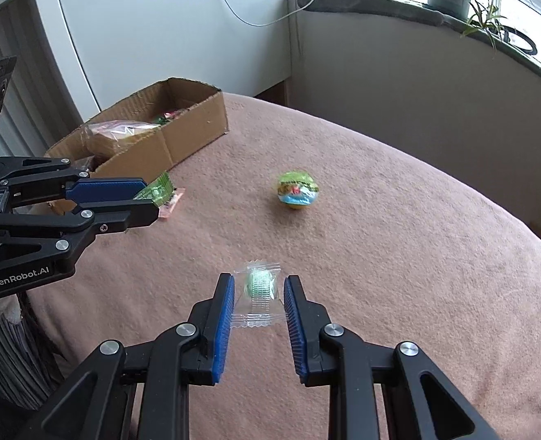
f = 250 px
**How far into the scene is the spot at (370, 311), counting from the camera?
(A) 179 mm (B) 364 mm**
A

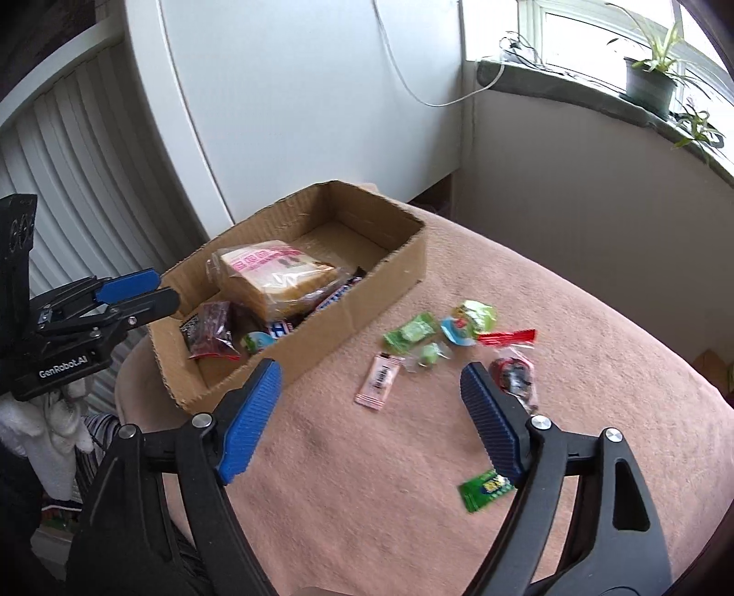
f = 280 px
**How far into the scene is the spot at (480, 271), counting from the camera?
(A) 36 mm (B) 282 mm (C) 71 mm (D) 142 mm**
B

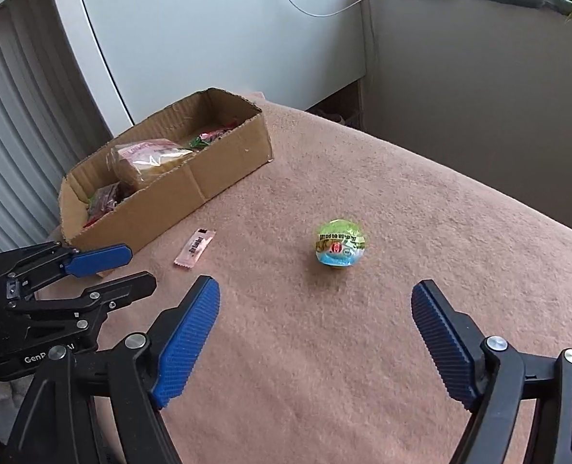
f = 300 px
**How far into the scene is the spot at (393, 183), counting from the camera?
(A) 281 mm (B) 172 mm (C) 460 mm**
A

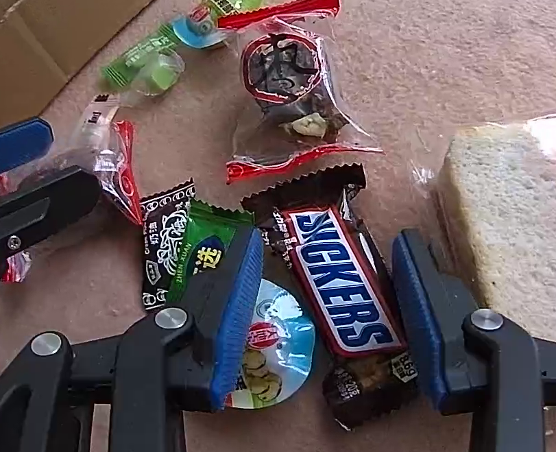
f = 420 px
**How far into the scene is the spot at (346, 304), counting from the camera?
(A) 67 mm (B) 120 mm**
B

